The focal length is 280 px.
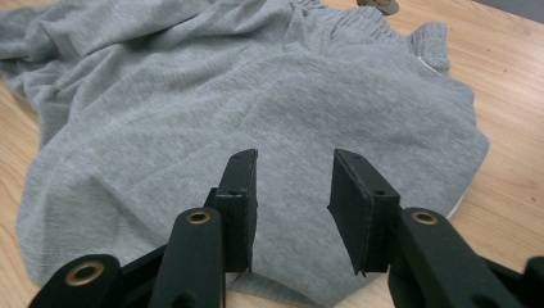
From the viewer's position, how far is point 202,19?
0.240 meters

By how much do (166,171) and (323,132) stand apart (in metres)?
0.100

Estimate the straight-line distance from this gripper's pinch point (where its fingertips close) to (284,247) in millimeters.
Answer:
48

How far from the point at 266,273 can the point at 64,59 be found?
0.227 meters

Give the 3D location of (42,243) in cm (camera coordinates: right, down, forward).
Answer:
(-12.0, 4.7, 14.5)

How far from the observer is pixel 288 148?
0.183 metres

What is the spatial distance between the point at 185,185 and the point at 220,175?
0.021 metres

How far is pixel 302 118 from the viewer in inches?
7.41

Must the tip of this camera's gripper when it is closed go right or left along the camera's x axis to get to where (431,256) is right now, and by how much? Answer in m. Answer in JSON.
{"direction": "right", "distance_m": 0.023}

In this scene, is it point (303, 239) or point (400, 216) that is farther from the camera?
point (303, 239)

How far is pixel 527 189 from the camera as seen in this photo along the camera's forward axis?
7.71 inches

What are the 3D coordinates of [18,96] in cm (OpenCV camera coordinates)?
(-18.2, -4.1, 20.0)

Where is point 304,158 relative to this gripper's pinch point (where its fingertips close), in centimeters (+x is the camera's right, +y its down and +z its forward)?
(1.3, -0.4, 6.7)

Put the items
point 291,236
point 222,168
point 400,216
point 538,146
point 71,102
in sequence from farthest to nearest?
point 538,146
point 71,102
point 222,168
point 291,236
point 400,216

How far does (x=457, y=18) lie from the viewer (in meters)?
0.315

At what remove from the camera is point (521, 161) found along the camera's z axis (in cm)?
20.9

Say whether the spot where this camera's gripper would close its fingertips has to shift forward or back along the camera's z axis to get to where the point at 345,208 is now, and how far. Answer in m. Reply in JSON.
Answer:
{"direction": "back", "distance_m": 0.025}

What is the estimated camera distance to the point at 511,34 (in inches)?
11.92

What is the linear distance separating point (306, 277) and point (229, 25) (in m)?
0.209

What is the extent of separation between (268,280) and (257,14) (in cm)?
21.8

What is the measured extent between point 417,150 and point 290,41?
14.7cm

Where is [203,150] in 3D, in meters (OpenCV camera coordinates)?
(-0.042, -0.002, 0.172)

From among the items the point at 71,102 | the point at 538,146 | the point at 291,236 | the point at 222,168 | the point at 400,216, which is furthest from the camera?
the point at 538,146

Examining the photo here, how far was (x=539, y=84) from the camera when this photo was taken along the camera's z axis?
10.18 inches

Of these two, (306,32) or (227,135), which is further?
(306,32)

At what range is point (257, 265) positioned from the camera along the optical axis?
0.132 meters
